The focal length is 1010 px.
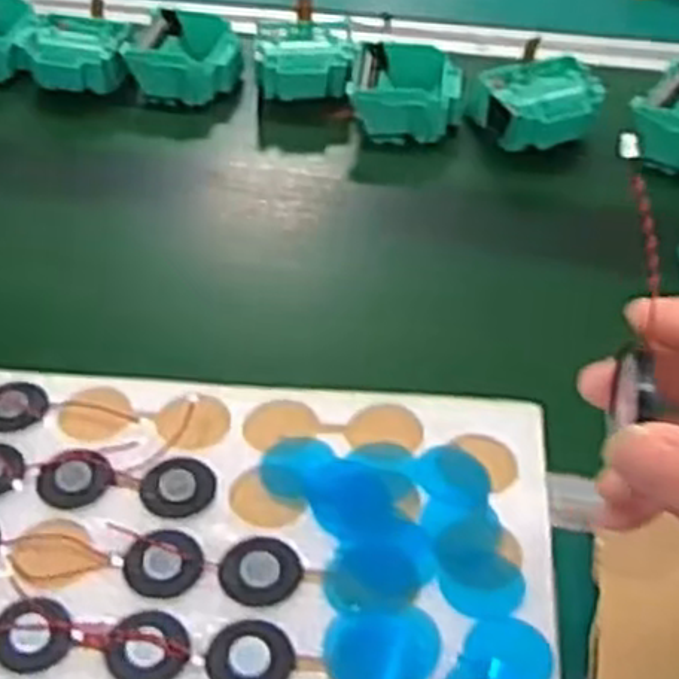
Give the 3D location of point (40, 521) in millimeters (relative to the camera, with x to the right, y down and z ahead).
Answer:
(-132, 81, 432)

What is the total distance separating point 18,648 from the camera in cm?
39.0

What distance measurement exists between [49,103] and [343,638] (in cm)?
59.3

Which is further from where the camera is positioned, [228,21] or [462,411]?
[228,21]

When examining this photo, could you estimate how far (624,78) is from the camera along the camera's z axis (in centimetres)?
77.4

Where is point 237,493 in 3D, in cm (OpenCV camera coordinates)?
(-4.6, 6.9, 44.4)

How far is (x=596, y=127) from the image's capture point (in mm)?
778

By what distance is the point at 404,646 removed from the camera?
39.2 centimetres

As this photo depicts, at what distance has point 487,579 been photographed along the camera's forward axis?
41.8 cm

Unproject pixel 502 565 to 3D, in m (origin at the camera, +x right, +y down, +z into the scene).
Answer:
(0.067, 0.095, 0.424)

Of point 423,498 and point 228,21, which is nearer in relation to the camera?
point 423,498

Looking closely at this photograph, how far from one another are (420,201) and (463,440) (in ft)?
1.183

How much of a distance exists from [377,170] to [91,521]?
0.437 m

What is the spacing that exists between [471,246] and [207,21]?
0.279m

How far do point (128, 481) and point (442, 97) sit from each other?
1.429 ft

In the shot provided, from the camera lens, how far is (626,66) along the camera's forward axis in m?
0.784

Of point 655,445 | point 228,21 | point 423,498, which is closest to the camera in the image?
point 655,445

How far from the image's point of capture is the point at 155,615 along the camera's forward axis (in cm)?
40.0

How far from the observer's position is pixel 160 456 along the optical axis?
0.455m

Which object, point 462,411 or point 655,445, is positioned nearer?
point 655,445

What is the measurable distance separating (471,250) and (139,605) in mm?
487

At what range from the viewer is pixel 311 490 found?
44.3cm

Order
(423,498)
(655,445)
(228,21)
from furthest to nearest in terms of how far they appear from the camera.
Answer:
(228,21), (423,498), (655,445)
